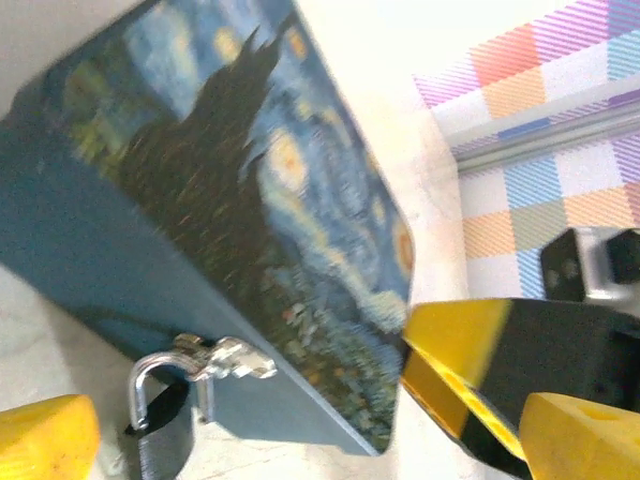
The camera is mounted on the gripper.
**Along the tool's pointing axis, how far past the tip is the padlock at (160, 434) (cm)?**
about 3.6 centimeters

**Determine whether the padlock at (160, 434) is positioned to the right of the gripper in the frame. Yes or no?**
no

